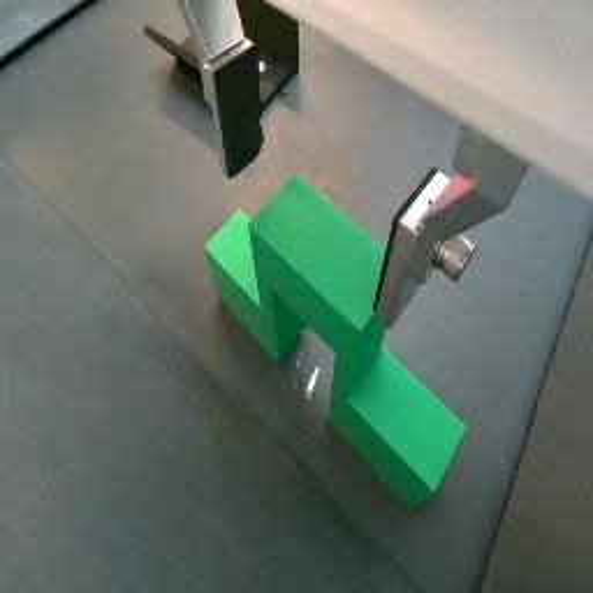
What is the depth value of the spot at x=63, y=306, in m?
0.210 meters
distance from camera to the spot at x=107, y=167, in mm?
321 millimeters
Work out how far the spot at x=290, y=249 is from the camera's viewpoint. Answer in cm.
15.1 centimeters
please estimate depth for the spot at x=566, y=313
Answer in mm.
244 millimeters
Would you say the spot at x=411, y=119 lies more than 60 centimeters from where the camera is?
No
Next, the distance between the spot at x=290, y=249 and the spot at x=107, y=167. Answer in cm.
24.7 centimeters
